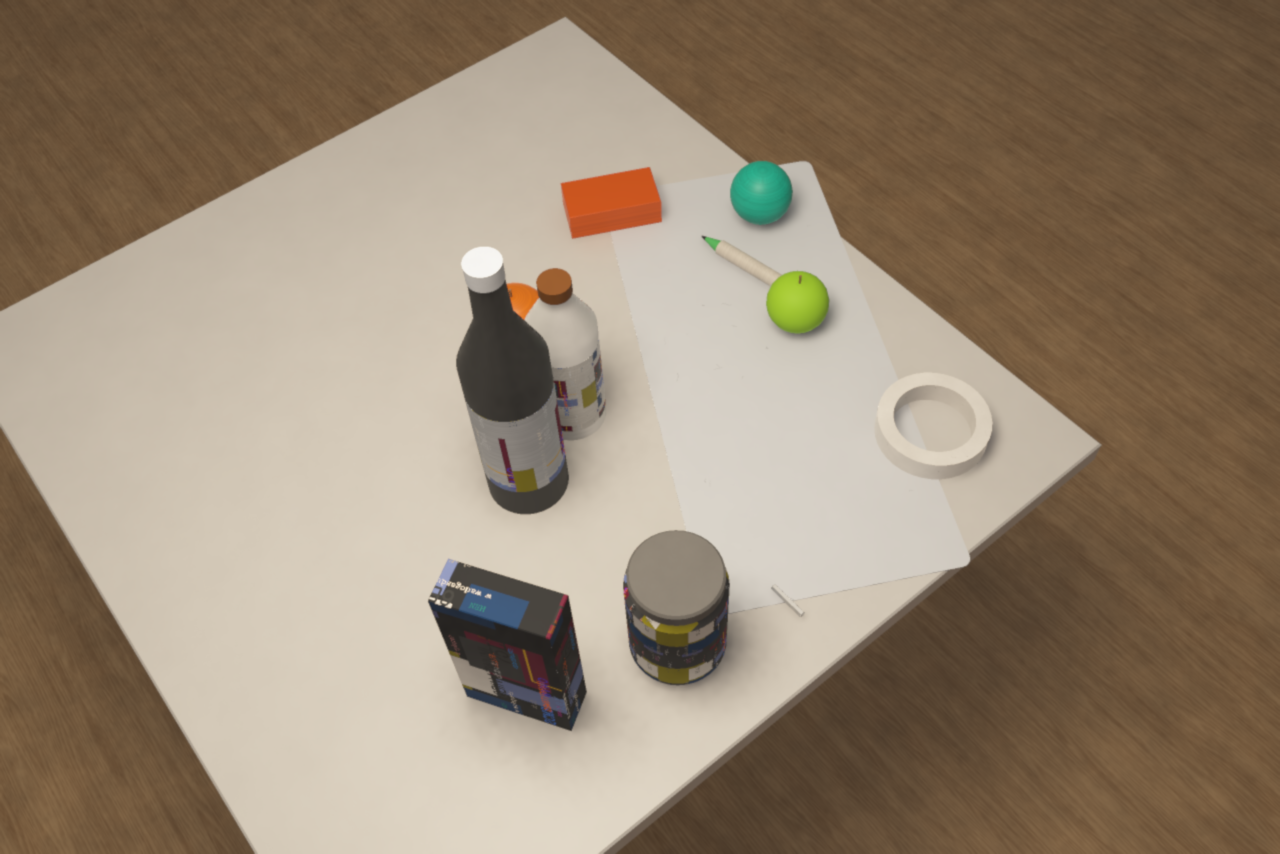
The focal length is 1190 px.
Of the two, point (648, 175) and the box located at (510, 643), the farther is point (648, 175).
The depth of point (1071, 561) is 1.7 meters.
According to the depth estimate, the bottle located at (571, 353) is 1.0 meters from the camera.
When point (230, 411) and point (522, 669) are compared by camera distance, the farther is point (230, 411).
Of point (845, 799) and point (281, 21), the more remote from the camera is point (281, 21).
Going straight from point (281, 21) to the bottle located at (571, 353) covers 1.8 meters.
